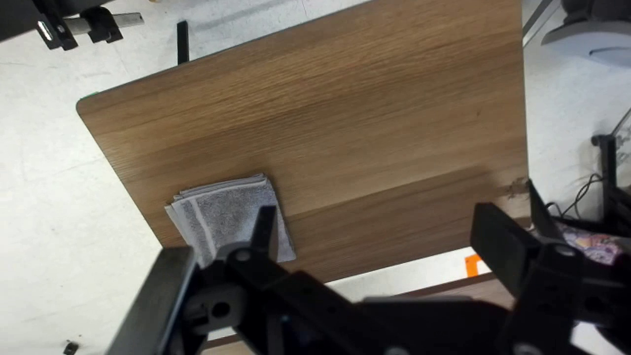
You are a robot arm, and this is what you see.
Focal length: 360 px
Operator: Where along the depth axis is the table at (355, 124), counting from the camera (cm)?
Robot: The camera is 53.2 centimeters from the table at (355, 124).
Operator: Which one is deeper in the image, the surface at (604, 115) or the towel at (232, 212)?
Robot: The surface at (604, 115) is farther.
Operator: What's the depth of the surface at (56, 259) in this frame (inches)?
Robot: The camera is 57.6 inches from the surface at (56, 259).
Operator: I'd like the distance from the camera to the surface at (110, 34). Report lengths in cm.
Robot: Depth: 46.8 centimeters.
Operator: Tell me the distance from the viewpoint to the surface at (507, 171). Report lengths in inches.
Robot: 22.6 inches or so.
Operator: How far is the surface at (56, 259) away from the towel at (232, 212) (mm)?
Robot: About 1300 millimeters, straight-line.
